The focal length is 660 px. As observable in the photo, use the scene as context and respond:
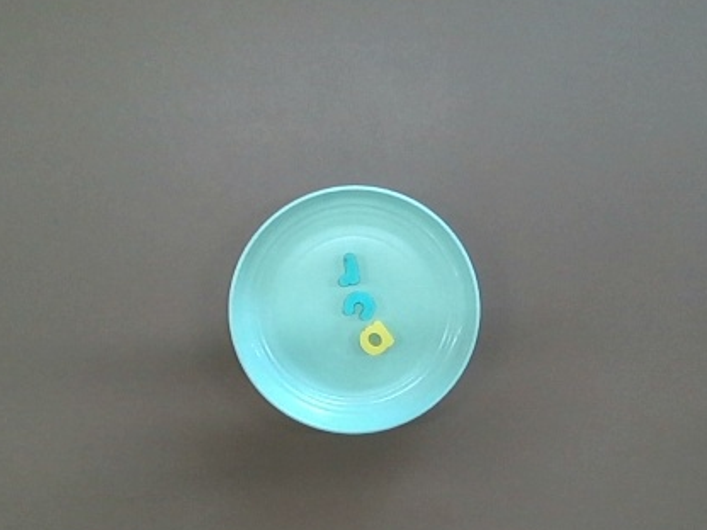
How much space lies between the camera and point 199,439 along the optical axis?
54.5 cm

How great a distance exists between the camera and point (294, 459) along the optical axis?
0.551 meters

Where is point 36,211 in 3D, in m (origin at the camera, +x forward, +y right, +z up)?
(0.523, -0.253, 0.042)

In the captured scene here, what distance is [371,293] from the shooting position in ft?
1.766

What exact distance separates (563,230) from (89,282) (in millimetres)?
388

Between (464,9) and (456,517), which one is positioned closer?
(464,9)

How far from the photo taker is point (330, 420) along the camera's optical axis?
0.529m

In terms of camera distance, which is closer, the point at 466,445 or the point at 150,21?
the point at 150,21

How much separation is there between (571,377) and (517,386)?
0.153 feet

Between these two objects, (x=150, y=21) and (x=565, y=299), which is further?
(x=565, y=299)

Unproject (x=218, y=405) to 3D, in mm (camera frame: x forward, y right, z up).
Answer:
(544, -113, -118)

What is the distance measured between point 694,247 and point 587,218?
94mm

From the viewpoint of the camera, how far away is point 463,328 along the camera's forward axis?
52.8 cm

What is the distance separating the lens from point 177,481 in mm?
548

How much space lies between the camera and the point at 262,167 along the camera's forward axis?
20.80 inches

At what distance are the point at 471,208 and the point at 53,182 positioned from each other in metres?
0.334

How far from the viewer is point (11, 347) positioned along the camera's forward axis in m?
0.532

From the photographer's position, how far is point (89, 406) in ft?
1.767

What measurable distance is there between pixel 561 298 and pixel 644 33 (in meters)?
0.216

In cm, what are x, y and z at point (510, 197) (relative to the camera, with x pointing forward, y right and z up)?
(53.9, 12.6, 5.3)

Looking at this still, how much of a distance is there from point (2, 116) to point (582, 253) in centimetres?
47.5
